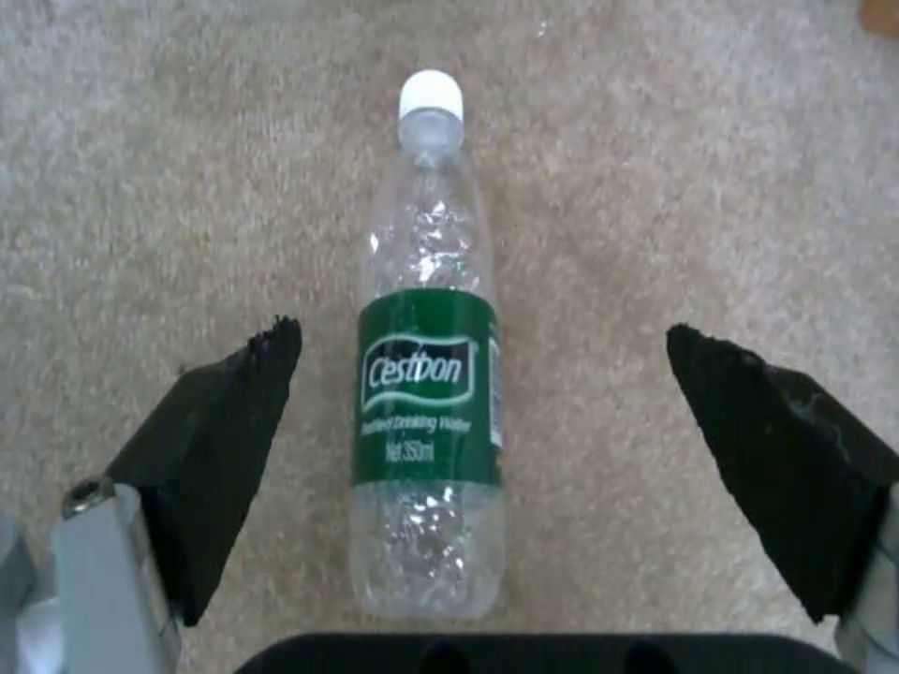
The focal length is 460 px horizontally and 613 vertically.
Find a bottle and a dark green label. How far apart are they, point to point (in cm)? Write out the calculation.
Bottle: at (429, 508), depth ~ 16.0 cm
Dark green label: at (429, 349), depth ~ 17.2 cm
Difference across the image ~ 4.2 cm
Depth difference = 17.2 - 16.0 = 1.2 cm
Straight-line distance = sqrt(difference across the image**2 + depth difference**2) = sqrt(4.2**2 + 1.2**2) = 4.4 cm
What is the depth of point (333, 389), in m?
0.222
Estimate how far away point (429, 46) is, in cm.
27.9
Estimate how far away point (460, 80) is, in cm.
27.9
